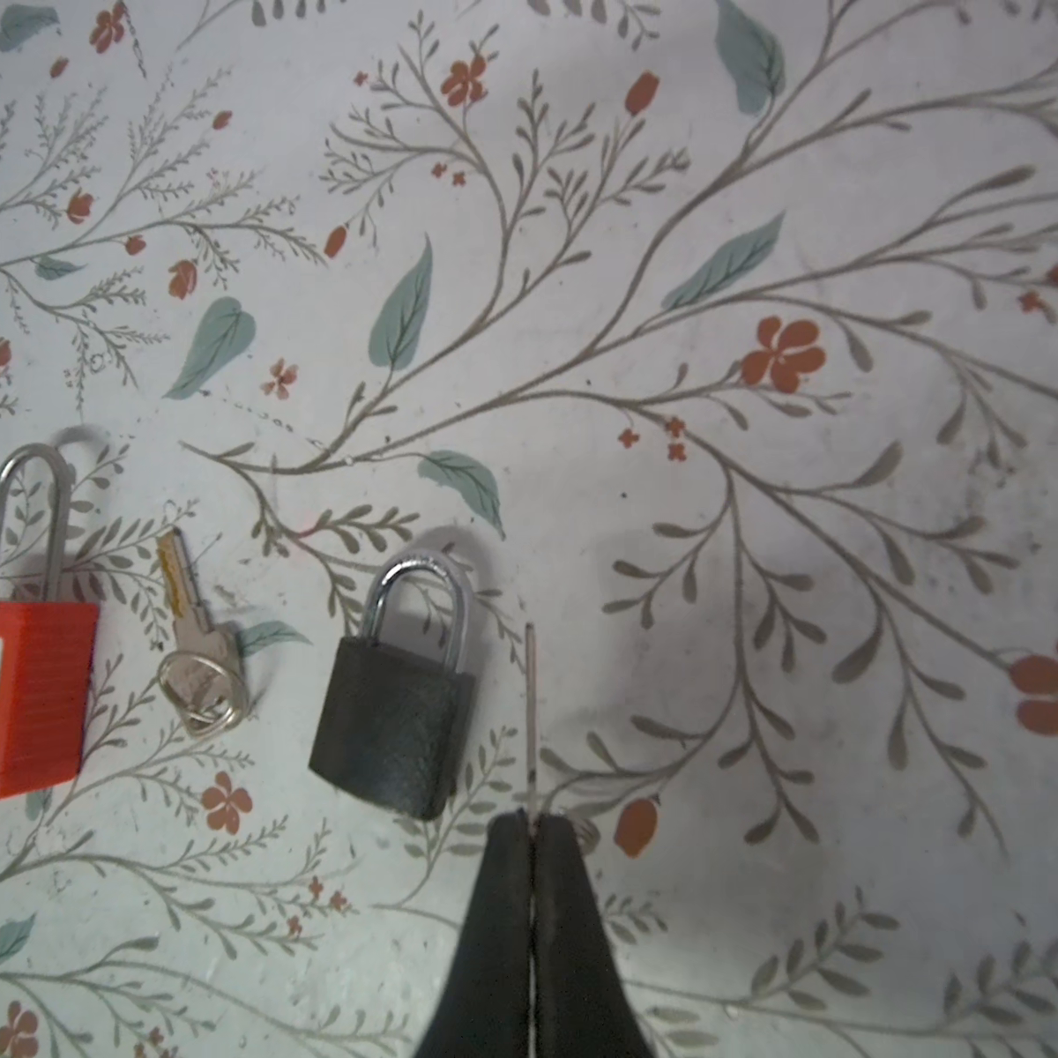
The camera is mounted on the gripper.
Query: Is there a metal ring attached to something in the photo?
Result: Yes, there is.
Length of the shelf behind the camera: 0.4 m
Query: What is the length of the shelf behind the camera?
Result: The shelf behind the camera is 0.4 m long.
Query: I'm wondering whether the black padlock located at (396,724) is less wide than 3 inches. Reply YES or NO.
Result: YES
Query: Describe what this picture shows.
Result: A gripper points at a pale surface with a branch, leaf and flower pattern, where two padlocks and a key or keys on a metal ring are lying.
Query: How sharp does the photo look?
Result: The photo looks somewhat soft and slightly blurry.
